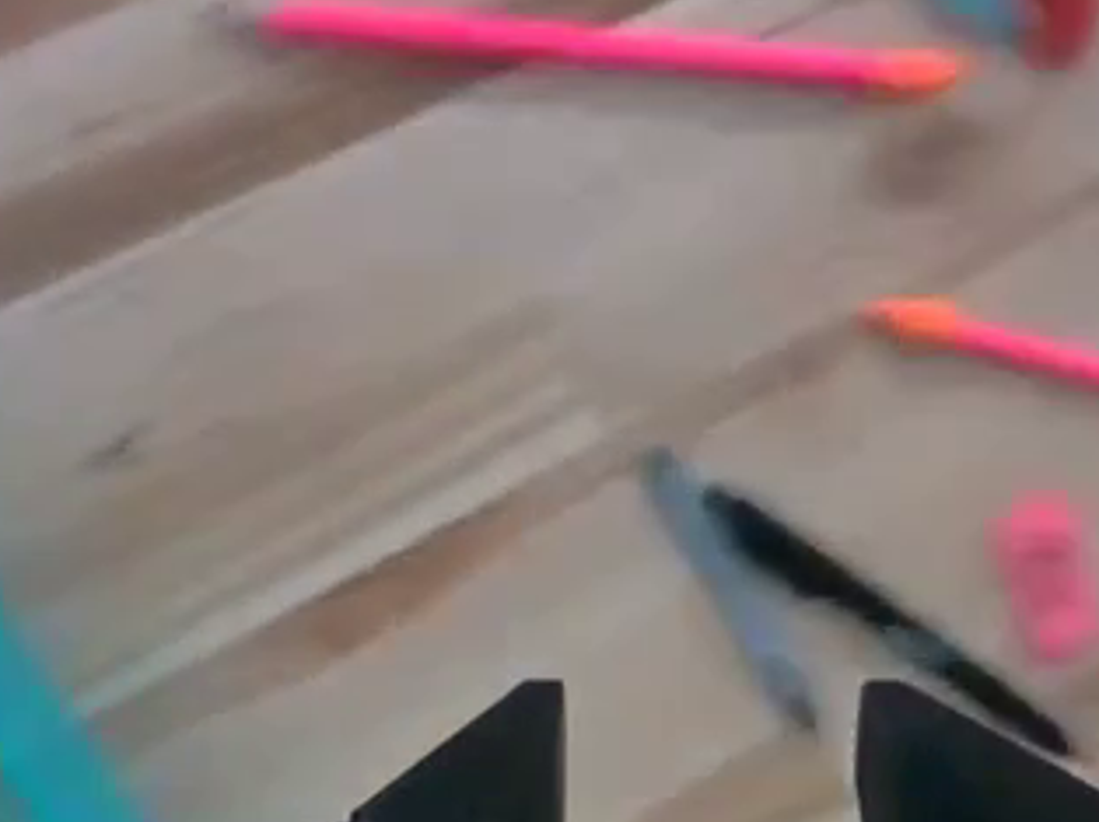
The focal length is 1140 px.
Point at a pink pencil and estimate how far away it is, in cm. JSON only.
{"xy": [435, 29], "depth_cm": 25.6}
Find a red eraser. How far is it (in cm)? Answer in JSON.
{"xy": [1034, 533], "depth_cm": 32.7}
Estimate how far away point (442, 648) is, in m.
0.282
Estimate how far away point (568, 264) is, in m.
0.277
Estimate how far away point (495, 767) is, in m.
0.084
